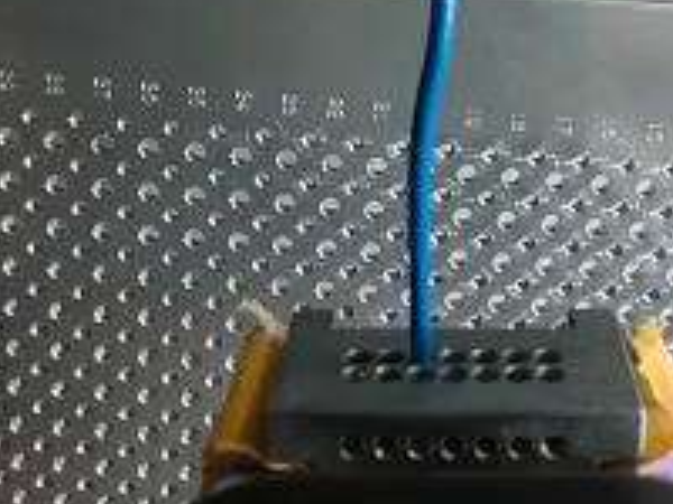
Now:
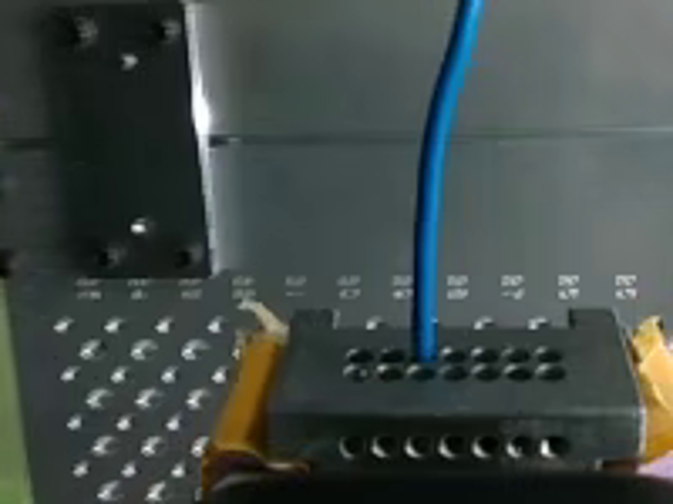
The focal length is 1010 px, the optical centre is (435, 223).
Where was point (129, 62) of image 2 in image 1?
out of view
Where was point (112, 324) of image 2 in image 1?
out of view
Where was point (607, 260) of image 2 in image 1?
[182, 67]
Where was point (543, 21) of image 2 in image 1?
out of view
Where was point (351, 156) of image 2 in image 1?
out of view
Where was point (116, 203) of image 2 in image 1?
out of view
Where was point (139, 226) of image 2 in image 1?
out of view
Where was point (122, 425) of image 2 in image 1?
out of view
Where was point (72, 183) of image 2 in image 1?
out of view
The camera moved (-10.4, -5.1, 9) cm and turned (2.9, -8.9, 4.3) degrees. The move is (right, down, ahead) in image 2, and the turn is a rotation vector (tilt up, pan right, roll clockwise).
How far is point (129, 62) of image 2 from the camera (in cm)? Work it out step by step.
Match in image 1: out of view, so can't triangulate
Depth by eye ~ 35.2 cm
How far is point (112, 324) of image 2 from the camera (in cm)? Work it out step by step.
Match in image 1: out of view, so can't triangulate
Depth by eye ~ 38.6 cm
